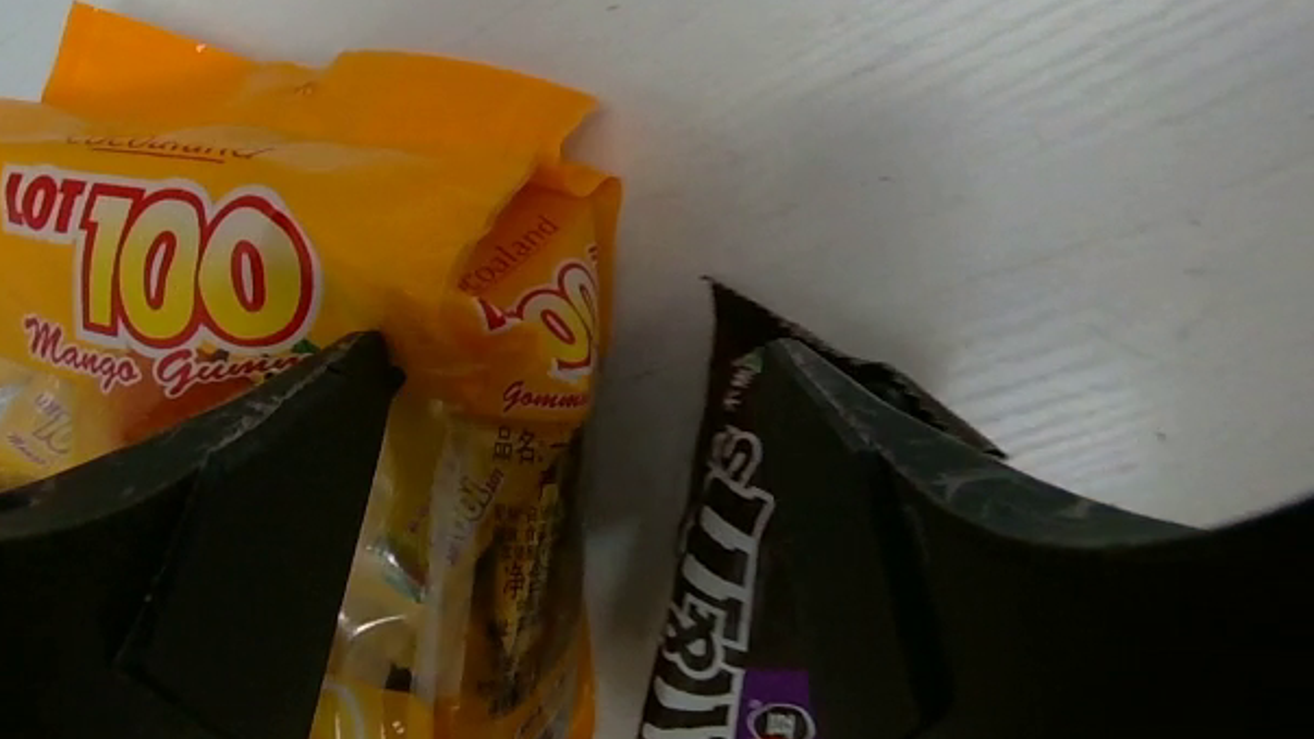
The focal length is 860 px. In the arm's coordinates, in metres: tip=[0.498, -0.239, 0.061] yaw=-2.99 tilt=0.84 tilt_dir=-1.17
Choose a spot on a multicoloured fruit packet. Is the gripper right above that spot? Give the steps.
Multicoloured fruit packet: at (144, 240)
Where the gripper would land: (569, 357)
Gap right in the picture ~ -0.074 m
Gap up in the picture ~ 0.020 m
Picture right, in the arm's axes = (cos(yaw), sin(yaw)) = (cos(-2.99), sin(-2.99)) = (-0.989, -0.151)
Picture up, in the arm's axes = (-sin(yaw), cos(yaw)) = (0.151, -0.989)
Move = gap right * picture right + gap up * picture up = -0.074 * (-0.989, -0.151) + 0.020 * (0.151, -0.989) = (0.076, -0.009) m
New position = tip + move = (0.498, -0.239) + (0.076, -0.009) = (0.574, -0.248) m
Distance to move = sqrt(0.076**2 + (-0.009)**2) = 0.077 m
Lined up (within 0.02 m)? 0.077 >= 0.02, so no
